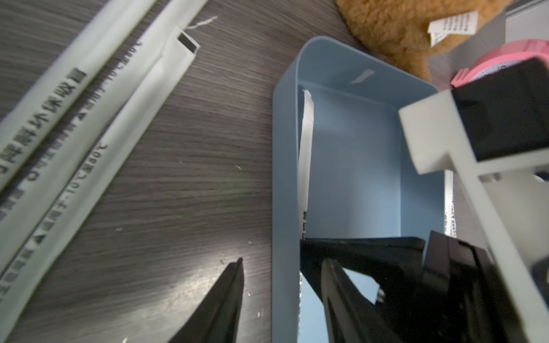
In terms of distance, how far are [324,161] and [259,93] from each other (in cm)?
7.2

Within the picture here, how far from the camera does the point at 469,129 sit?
0.069 metres

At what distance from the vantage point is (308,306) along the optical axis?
5.79 inches

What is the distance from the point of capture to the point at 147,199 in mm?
102

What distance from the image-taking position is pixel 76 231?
0.290 feet

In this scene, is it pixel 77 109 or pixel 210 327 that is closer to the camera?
pixel 210 327

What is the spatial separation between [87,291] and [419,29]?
248 millimetres

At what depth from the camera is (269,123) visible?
14.0 centimetres

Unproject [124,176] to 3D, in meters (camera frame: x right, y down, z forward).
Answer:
(-0.079, 0.005, 0.098)

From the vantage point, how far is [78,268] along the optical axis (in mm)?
89

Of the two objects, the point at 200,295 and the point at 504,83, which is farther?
the point at 200,295

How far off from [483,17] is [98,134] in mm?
240

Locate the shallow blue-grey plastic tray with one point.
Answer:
(285, 178)

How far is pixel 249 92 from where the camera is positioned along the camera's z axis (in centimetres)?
13.2

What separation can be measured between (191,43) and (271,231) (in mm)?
124

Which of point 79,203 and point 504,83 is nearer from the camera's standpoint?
point 504,83

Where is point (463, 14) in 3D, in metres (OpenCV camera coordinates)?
(0.119, -0.091, 0.123)

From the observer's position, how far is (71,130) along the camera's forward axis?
0.085 meters
